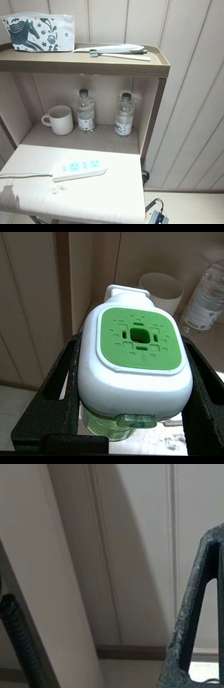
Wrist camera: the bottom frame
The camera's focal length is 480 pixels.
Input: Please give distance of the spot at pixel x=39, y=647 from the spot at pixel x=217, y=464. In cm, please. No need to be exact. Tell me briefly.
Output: Roughly 36cm in a straight line.
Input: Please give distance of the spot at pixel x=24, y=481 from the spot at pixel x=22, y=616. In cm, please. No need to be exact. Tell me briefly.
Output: Roughly 16cm in a straight line.
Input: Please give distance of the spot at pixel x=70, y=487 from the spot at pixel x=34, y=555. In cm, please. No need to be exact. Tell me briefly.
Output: Roughly 18cm in a straight line.
